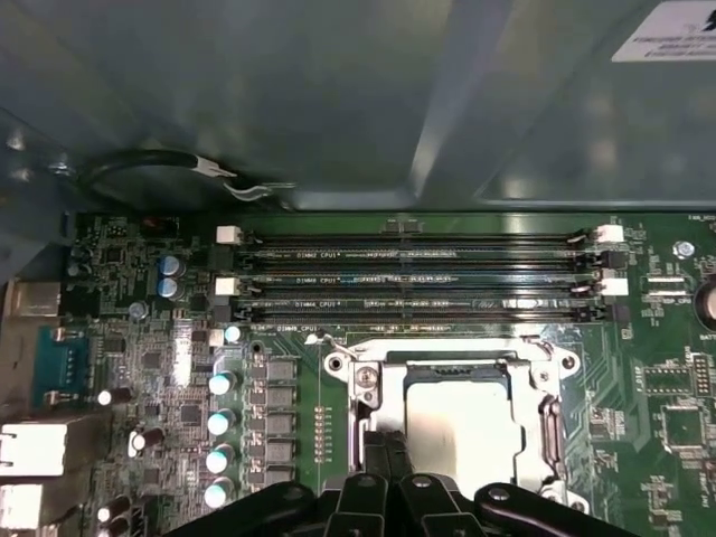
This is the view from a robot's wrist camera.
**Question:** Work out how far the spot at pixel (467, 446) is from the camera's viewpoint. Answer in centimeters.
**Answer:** 16.7

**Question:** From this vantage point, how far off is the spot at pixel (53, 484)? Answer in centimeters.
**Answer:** 15.2

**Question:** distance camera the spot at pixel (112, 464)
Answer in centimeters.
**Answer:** 17.4

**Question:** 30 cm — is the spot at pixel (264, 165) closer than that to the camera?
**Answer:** yes

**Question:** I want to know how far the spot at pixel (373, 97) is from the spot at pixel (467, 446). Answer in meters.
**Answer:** 0.129

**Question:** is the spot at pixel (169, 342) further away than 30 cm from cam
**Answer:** no

